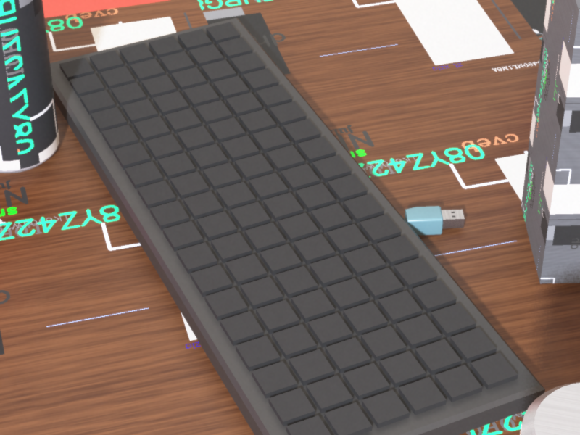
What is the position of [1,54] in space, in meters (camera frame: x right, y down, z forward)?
(-0.151, -0.086, 0.781)

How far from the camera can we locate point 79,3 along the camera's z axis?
8.372ft

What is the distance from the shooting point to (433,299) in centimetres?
72.8

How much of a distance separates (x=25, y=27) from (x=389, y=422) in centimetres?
28.8

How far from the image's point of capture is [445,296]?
73.0 cm

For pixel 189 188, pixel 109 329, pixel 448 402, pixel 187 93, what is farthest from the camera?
pixel 187 93

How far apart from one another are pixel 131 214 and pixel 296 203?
8.8cm

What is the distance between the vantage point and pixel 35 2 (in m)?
0.780

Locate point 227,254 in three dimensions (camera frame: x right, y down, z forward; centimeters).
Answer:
(-3.2, 1.9, 75.5)

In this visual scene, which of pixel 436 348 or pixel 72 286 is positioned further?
pixel 72 286

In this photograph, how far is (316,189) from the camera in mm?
796

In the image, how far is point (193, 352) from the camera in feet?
2.374

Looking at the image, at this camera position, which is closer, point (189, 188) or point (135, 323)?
point (135, 323)

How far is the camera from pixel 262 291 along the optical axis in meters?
0.733

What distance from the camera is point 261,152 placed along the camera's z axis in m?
0.826

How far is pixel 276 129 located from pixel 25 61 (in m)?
0.145

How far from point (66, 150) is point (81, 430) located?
0.218m
